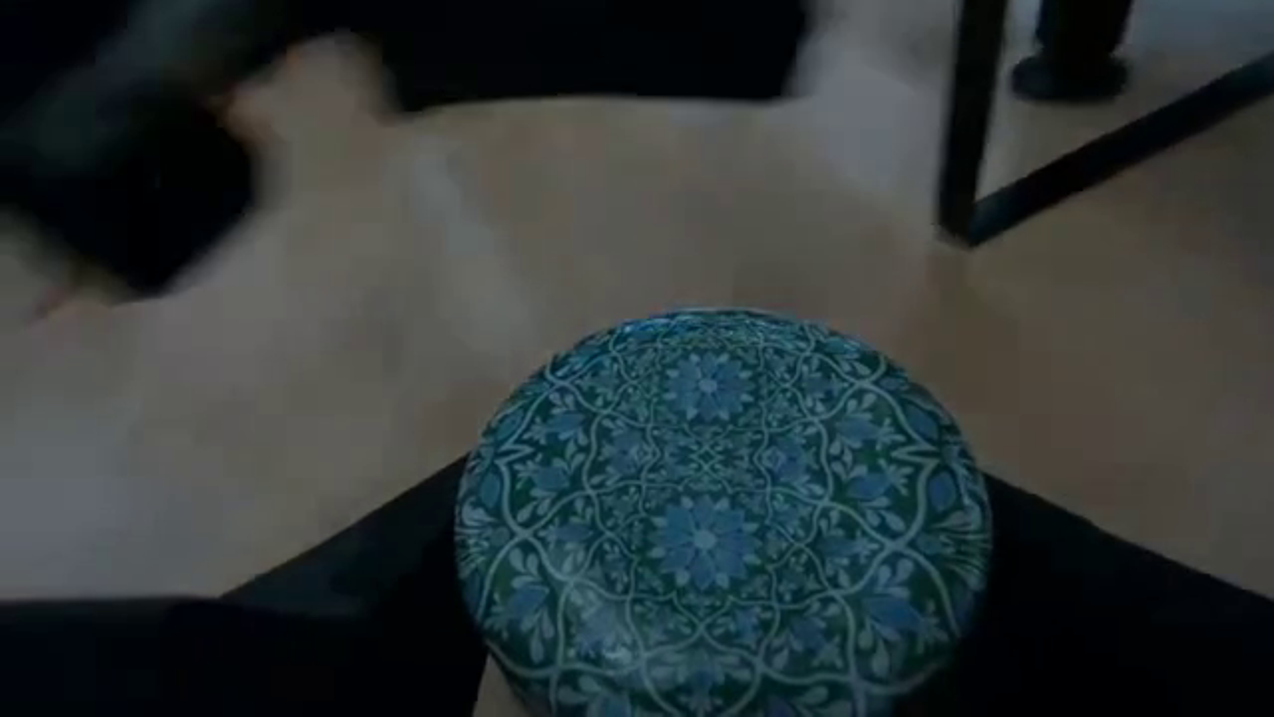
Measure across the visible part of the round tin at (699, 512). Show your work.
Physical span ≈ 6.1 cm
Edges: (456, 512), (990, 512)
Span in pixels = 990 - 456 = 534 px
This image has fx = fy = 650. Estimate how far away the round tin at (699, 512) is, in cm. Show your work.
Depth = focal length · physical span / span in pixels = 650 · 6.1 / 534 = 7.4 cm
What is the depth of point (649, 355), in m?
0.091
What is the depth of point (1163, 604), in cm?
5.8
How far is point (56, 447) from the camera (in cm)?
19.3
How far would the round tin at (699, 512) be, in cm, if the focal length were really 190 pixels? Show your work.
Depth = focal length · physical span / span in pixels = 190 · 6.1 / 534 = 2.2 cm
